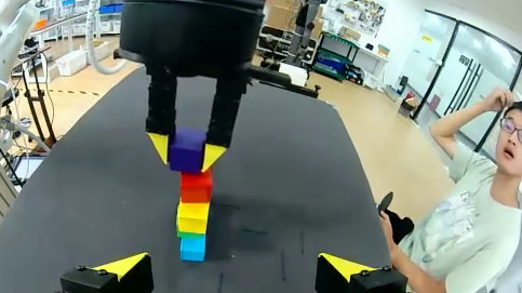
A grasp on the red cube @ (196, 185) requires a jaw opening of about thirty-one millimetres.
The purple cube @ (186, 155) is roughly thirty-two millimetres across.
